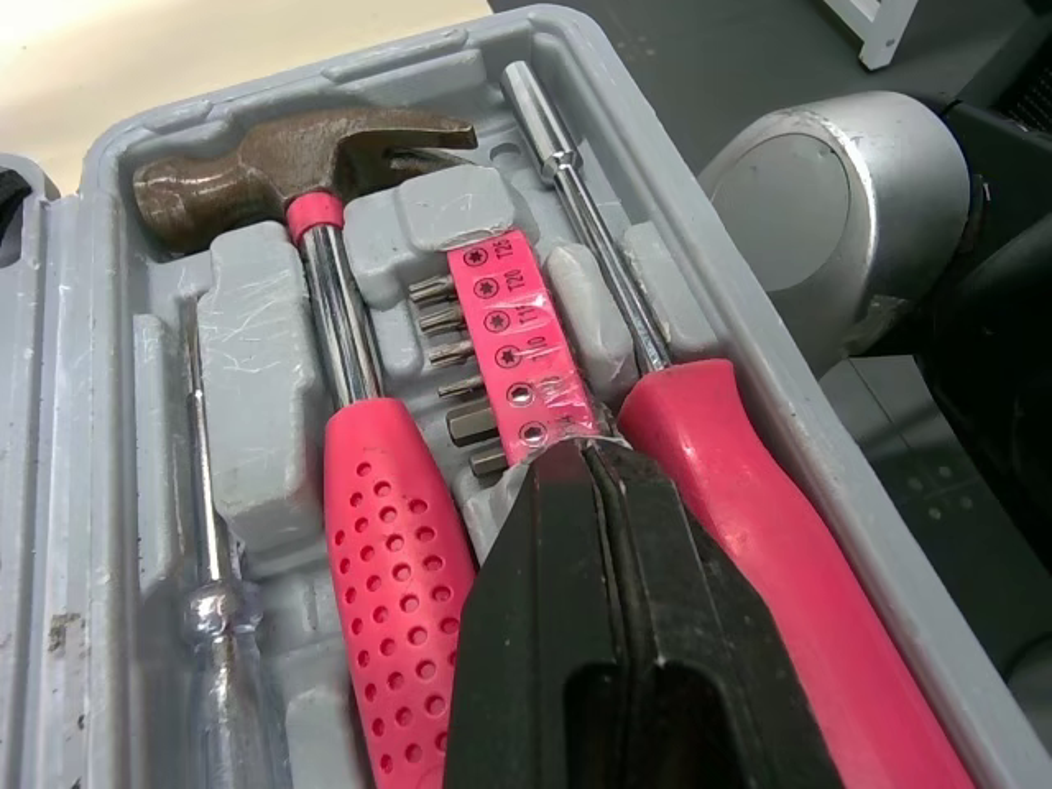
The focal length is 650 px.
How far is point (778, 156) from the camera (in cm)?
23.1
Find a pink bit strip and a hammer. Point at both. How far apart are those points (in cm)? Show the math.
Pink bit strip: pixel (508, 331), depth ≈ 11.5 cm
Hammer: pixel (304, 166), depth ≈ 13.5 cm
Difference in the image plane ≈ 5.7 cm
Depth difference = 13.5 - 11.5 = 2.0 cm
Distance = √(difference in the image plane² + depth difference²) = √(5.7² + 2.0²) = 6.0 cm
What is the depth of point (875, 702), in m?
0.08
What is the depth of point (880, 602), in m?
0.09
